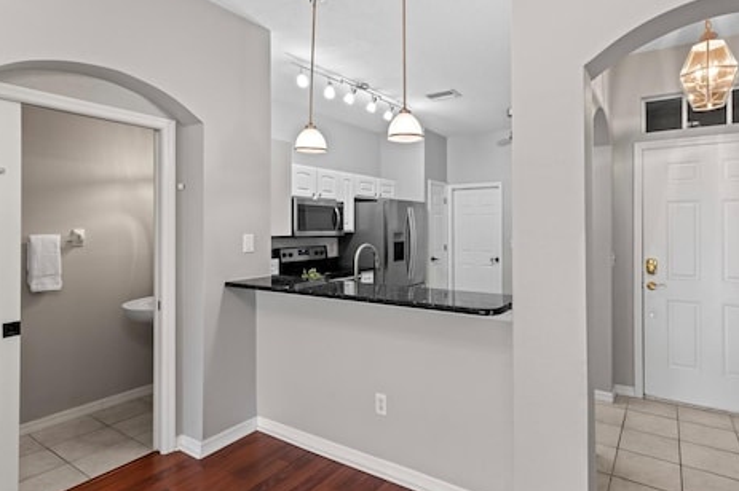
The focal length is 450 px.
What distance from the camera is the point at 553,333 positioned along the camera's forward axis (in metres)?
1.84

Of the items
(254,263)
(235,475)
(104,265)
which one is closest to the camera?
(235,475)

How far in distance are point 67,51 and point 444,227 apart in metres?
4.81

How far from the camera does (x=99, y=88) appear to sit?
2.55 metres

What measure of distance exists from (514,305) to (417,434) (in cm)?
95

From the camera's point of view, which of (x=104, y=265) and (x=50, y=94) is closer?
(x=50, y=94)

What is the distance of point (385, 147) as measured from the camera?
240 inches

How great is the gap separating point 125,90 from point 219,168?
25.0 inches

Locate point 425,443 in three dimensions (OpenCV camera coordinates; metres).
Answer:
(0.31, 1.04, 2.38)

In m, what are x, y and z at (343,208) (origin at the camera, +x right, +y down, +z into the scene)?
(-0.26, -0.43, 5.08)

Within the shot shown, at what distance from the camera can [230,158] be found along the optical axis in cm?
299

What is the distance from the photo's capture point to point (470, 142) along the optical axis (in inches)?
242

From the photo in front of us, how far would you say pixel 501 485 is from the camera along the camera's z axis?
2.10 metres

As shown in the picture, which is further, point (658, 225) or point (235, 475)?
point (658, 225)

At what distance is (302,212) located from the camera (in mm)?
4461

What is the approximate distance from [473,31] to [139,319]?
3157mm

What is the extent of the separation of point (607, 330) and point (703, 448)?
1.01 metres

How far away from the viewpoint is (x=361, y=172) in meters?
5.84

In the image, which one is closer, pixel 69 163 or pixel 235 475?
pixel 235 475

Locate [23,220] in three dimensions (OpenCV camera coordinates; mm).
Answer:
(-2328, -180, 3367)

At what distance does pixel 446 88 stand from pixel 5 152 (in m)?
3.29

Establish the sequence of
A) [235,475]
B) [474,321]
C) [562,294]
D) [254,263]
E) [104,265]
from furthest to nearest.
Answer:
[104,265] > [254,263] > [235,475] > [474,321] > [562,294]

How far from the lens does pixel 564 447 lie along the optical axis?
184 centimetres
